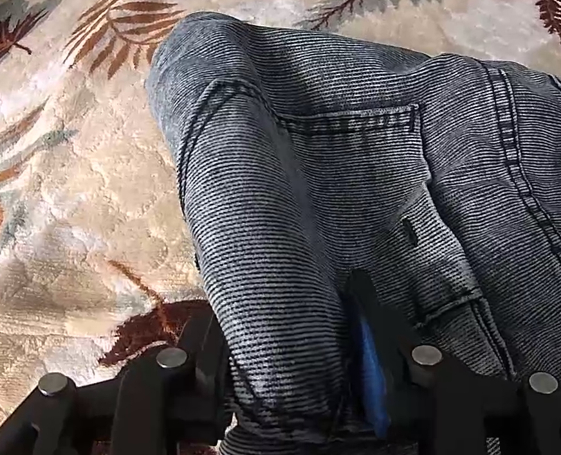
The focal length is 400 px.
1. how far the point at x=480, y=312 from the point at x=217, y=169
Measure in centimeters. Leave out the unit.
9.4
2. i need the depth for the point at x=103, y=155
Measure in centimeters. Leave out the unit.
21.1
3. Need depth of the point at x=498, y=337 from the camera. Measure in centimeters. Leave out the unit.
11.2
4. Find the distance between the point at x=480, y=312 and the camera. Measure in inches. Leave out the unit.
4.6
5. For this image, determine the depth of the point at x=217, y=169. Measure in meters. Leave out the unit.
0.104
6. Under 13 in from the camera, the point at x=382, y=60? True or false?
True
